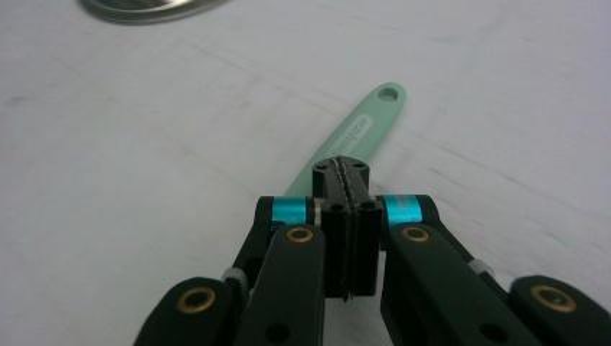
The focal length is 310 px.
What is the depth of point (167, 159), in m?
0.13
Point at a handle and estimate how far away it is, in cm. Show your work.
Position in the image: (356, 133)
Opposite edges: (334, 131), (367, 160)
Span in the image = sqrt((367 - 334)^2 + (160 - 131)^2) = 44 px
True span ≈ 1.8 cm
Depth = focal length * true span / span in the image = 310 * 1.8 / 44 = 12.7 cm
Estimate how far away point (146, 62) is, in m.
0.16
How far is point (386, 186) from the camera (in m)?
0.11
